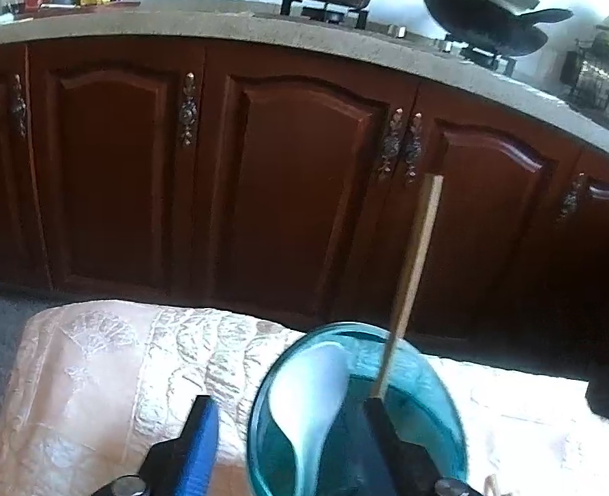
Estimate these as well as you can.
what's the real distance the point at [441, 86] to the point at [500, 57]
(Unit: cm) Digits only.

39.5

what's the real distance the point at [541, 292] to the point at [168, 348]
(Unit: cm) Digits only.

96.7

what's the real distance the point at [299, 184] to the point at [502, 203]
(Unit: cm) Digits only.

44.1

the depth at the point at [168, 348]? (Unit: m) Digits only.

0.306

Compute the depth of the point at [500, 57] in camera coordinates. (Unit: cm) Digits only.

94.6

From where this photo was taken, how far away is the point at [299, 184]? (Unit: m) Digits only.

0.852

